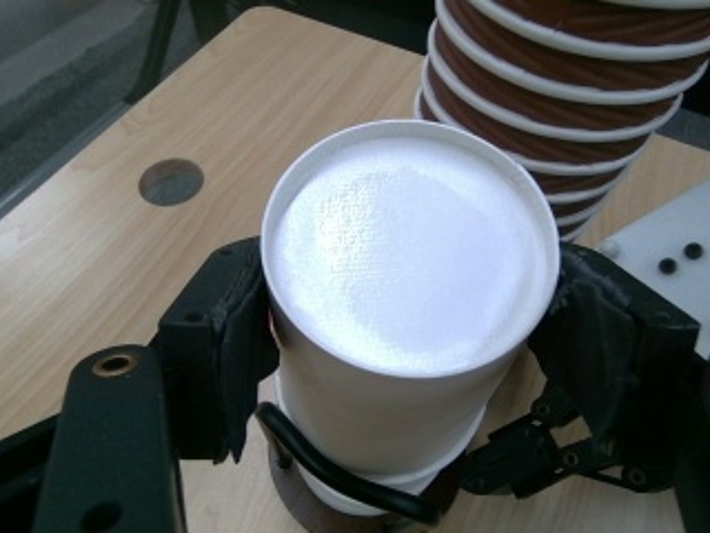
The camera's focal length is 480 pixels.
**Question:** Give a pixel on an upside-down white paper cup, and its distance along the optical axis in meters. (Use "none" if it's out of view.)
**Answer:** (404,289), 0.09 meters

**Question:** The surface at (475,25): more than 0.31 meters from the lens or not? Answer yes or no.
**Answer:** No

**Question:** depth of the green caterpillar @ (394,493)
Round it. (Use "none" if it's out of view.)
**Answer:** none

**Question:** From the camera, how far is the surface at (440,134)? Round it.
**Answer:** Around 0.10 meters

